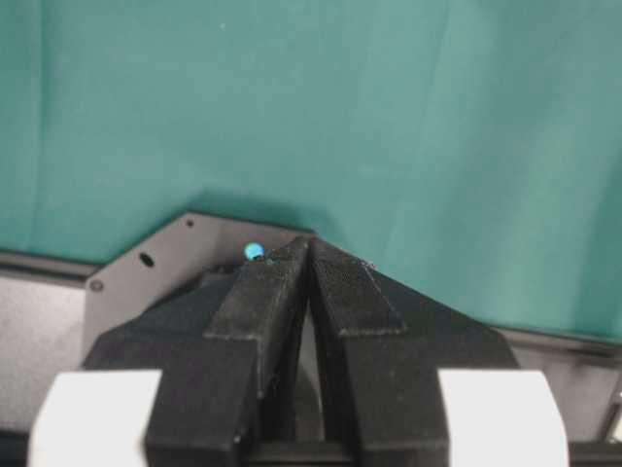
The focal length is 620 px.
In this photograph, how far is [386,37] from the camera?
0.385 meters

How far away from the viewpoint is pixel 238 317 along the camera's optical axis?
0.338 feet

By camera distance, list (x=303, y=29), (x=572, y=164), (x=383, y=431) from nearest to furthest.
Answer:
(x=383, y=431)
(x=303, y=29)
(x=572, y=164)

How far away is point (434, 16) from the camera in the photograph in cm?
38.2

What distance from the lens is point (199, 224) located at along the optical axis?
40.9 cm

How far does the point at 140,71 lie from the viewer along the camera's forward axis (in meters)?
0.383

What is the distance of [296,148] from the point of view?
406mm

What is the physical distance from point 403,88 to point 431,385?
1.091ft

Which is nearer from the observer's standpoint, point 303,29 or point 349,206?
point 303,29

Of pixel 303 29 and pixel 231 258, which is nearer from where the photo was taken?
pixel 303 29

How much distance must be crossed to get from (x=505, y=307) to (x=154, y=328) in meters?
0.406

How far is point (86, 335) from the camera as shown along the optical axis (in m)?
0.438

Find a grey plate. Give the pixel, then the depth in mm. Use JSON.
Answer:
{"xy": [147, 277], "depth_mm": 427}

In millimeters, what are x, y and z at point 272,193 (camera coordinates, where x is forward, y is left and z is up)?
(416, 20, 24)

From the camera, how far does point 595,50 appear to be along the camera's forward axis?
39.5cm

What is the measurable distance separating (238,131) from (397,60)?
111mm

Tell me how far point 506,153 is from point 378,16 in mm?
126

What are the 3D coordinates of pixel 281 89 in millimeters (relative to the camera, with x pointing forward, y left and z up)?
(392, 13, 88)
